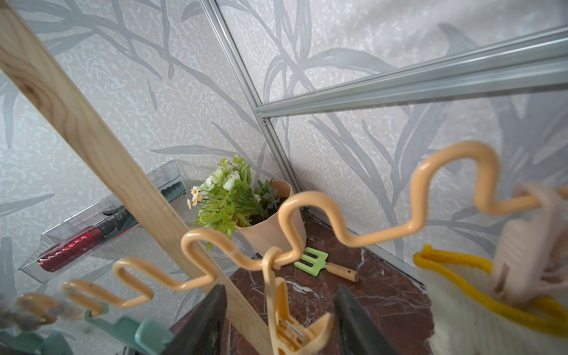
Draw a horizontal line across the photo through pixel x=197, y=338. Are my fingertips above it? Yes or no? yes
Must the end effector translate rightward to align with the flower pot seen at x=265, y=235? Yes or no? no
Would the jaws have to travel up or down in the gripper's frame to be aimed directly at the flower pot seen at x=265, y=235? down
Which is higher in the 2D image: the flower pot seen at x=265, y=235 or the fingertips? the flower pot seen at x=265, y=235
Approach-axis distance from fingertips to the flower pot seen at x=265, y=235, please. 34 cm
